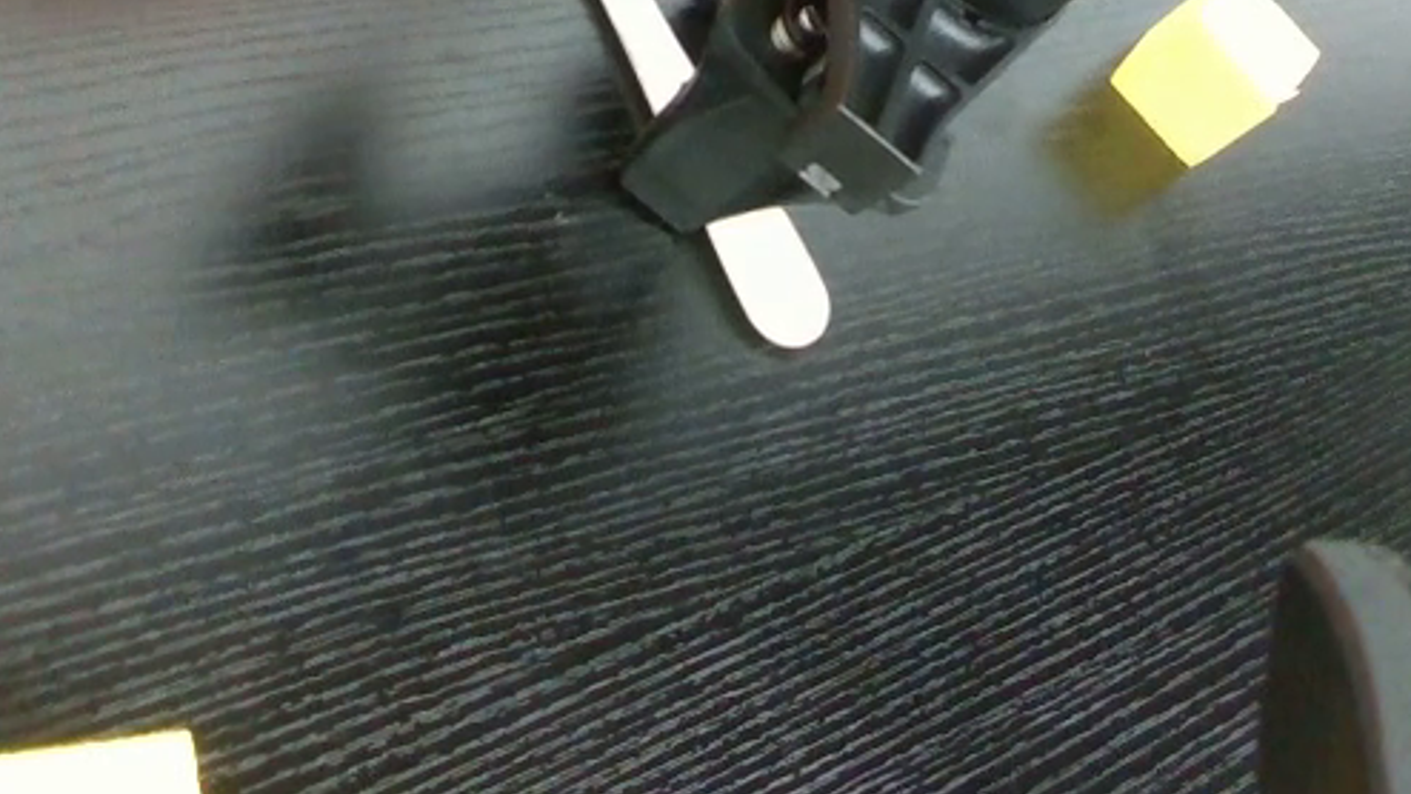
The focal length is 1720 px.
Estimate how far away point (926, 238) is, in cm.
43.5
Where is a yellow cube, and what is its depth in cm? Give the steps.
Pixel: (1223, 61)
Edges: (1151, 126), (1282, 10)
Apparent size = √((1282 − 1151)² + (126 − 10)²) = 175 px
Actual size ≈ 4.8 cm
Depth = focal length × actual size / apparent size = 1720 × 4.8 / 175 = 47.2 cm
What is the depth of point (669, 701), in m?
0.337
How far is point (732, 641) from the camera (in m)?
0.351
